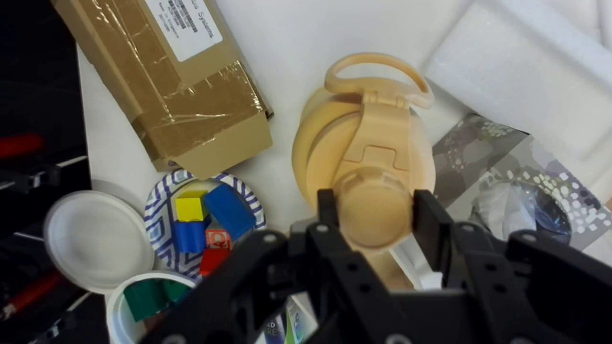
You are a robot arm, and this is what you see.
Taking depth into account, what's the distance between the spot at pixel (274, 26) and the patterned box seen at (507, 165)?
~26.4cm
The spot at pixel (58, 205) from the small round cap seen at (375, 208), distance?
~44.7cm
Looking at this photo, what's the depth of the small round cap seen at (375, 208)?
~16.9cm
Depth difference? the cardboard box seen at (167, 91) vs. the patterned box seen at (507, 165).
~7.7cm
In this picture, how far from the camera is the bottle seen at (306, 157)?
~21.5cm
